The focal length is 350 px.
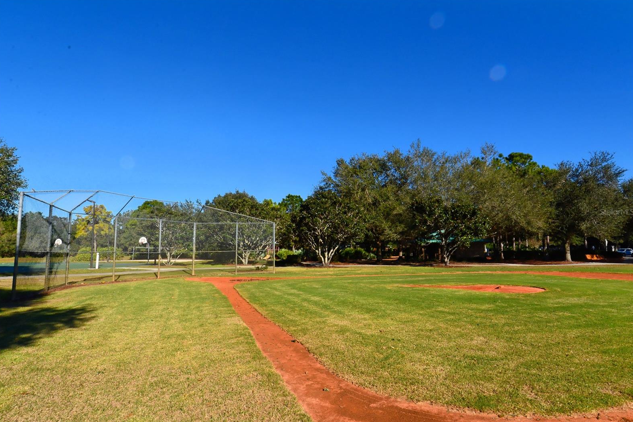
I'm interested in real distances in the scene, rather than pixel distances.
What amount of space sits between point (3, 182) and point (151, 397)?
67.3 feet

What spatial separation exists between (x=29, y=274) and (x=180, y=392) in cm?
1188

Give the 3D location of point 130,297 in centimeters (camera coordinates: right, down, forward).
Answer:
(-612, 283, 1155)

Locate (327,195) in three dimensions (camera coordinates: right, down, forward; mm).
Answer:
(1009, -1382, 31805)

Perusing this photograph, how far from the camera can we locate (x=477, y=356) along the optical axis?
5.30 m

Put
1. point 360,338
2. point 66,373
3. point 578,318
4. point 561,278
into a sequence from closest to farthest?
point 66,373, point 360,338, point 578,318, point 561,278

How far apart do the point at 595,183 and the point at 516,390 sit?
39.9 m

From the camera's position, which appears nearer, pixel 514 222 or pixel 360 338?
pixel 360 338

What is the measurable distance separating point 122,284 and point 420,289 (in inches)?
503

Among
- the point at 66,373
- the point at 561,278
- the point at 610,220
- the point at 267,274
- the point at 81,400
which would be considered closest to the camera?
the point at 81,400

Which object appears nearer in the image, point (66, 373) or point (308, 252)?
point (66, 373)

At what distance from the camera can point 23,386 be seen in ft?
14.0

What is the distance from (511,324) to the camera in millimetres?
7300

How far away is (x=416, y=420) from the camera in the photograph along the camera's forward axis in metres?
3.58

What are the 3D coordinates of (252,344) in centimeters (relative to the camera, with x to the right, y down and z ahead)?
(-111, 232, 612)

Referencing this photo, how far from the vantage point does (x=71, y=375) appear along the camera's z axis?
4.63 metres

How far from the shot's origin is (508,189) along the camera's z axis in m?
33.7

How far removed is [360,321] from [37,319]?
732cm

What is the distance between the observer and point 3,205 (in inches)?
744

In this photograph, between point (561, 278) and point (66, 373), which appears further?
point (561, 278)

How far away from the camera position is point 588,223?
33132mm

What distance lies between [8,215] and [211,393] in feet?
74.4

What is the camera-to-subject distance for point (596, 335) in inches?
249
